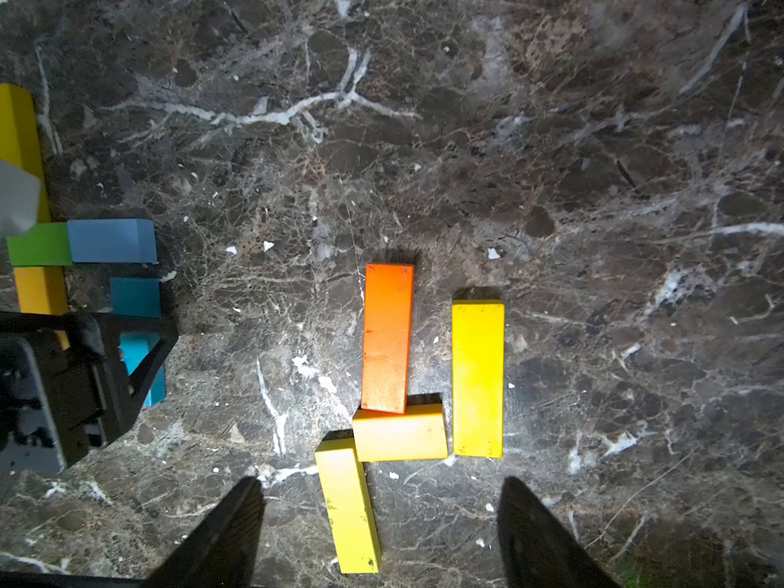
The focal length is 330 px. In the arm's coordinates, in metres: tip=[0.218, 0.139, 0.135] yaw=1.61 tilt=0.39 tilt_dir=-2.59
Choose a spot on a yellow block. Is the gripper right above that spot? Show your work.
Yellow block: at (350, 509)
Where the gripper would land: (417, 356)
Offset right in the image ≈ -0.043 m
Offset up in the image ≈ -0.101 m
Image right, in the arm's axes = (cos(yaw), sin(yaw)) = (cos(1.61), sin(1.61)) = (-0.039, 0.999)
Image up, in the arm's axes = (-sin(yaw), cos(yaw)) = (-0.999, -0.039)
Move = offset right * image right + offset up * image up = -0.043 * (-0.039, 0.999) + (-0.101) * (-0.999, -0.039) = (0.103, -0.039) m
Goal = tip + move = (0.218, 0.139) + (0.103, -0.039) = (0.321, 0.100) m
Length of the move = sqrt(0.103^2 + (-0.039)^2) = 0.110 m
Lined up (within 0.02 m)? 0.110 >= 0.02, so no
